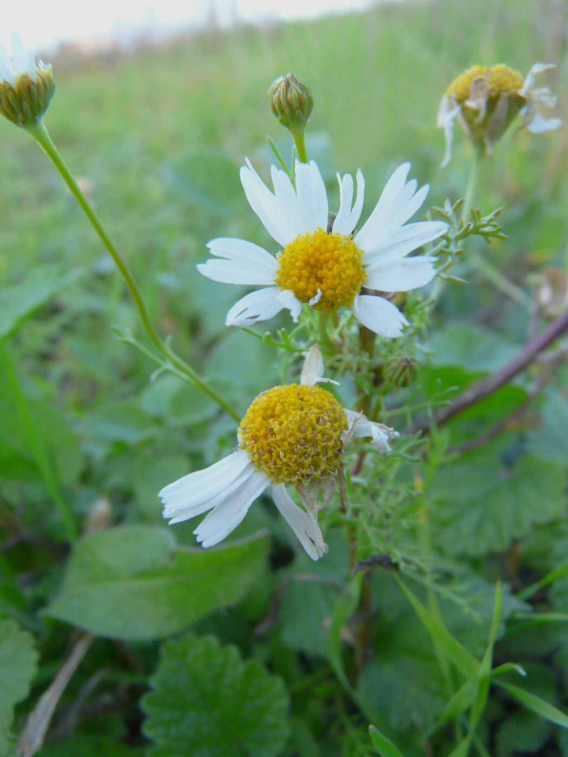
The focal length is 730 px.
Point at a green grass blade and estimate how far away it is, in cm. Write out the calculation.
Location: (443, 637)
Endpoints: (396, 577), (475, 677)
Span in pixels = sqrt((475 - 396)^2 + (677 - 577)^2) = 127 px
Real span: about 1.6 cm
Depth = focal length * real span / span in pixels = 730 * 1.6 / 127 = 9.2 cm
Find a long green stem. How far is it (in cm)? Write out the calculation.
Location: (119, 263)
Endpoints: (33, 125), (238, 420)
Span in pixels = sqrt((238 - 33)^2 + (420 - 125)^2) = 359 px
Real span: about 4.2 cm
Depth = focal length * real span / span in pixels = 730 * 4.2 / 359 = 8.5 cm
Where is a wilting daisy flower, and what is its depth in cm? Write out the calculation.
Location: (327, 251)
Endpoints: (199, 265), (444, 231)
Span in pixels = sqrt((444 - 199)^2 + (265 - 231)^2) = 247 px
Real span: about 2.7 cm
Depth = focal length * real span / span in pixels = 730 * 2.7 / 247 = 8.0 cm
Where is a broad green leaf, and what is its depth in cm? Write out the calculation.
Location: (151, 581)
Endpoints: (49, 605), (263, 566)
Span in pixels = sqrt((263 - 49)^2 + (605 - 566)^2) = 218 px
Real span: about 3.6 cm
Depth = focal length * real span / span in pixels = 730 * 3.6 / 218 = 12.1 cm
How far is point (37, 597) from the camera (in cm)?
13.6
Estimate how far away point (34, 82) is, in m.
0.080
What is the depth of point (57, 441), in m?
0.153
